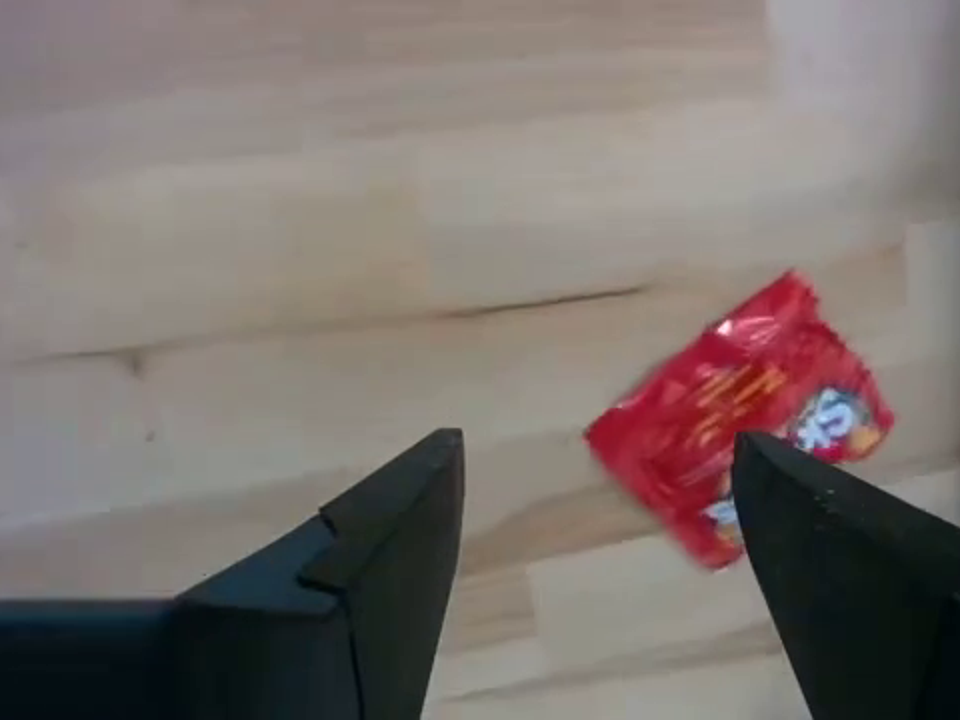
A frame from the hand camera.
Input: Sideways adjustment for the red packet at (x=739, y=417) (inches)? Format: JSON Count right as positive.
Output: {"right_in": 2}
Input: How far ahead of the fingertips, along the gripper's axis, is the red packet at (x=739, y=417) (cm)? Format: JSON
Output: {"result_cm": 8}
